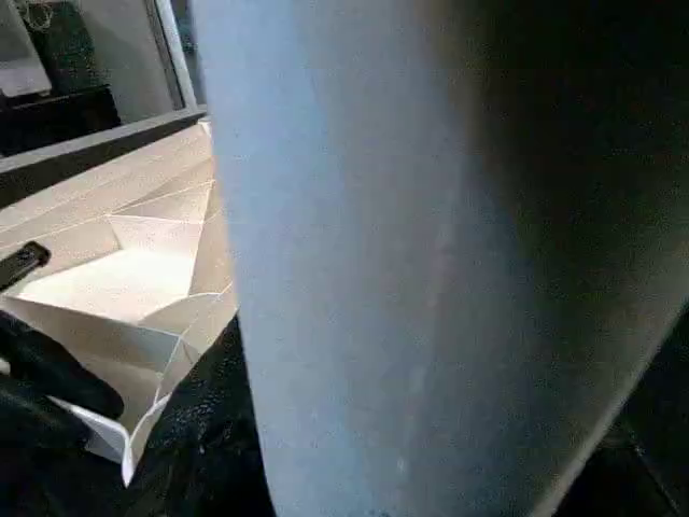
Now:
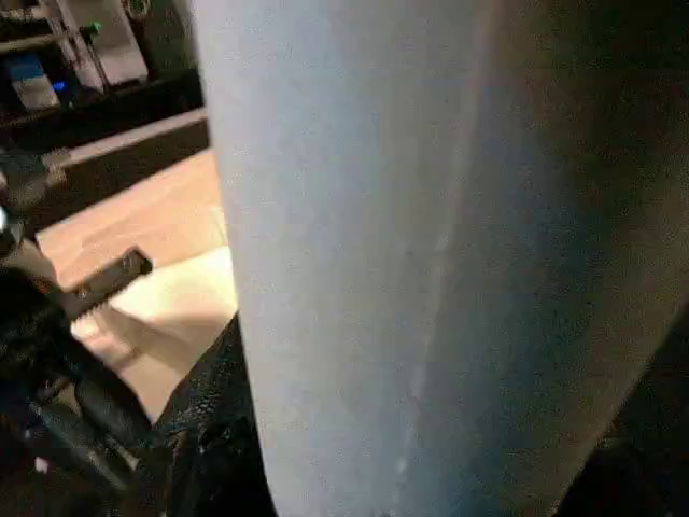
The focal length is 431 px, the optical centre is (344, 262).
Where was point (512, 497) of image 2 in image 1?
on the gripper
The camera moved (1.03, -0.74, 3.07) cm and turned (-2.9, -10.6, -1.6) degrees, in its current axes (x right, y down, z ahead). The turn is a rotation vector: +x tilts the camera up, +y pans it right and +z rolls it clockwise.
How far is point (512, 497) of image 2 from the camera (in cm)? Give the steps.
Match in image 1: it moves with the camera, so can't triangulate
Estimated depth ≈ 6.3 cm
